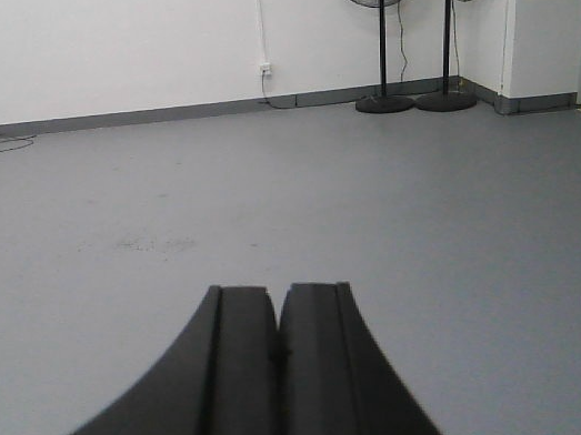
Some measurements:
Depth estimate for the surface at (26, 186), please.
Roughly 9.4 feet from the viewpoint.
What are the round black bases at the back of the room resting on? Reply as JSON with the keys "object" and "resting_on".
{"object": "round black bases", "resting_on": "grey floor"}
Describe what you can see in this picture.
You see a wide, mostly empty grey floor with your dark gripper fingers in front, and a white wall with a grey skirting strip, some cables and two black stands with round bases at the back.
What's the range from the camera to the spot at pixel (100, 19)?
The depth is 11.3 feet.
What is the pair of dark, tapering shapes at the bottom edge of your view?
They are the fingers of your gripper.
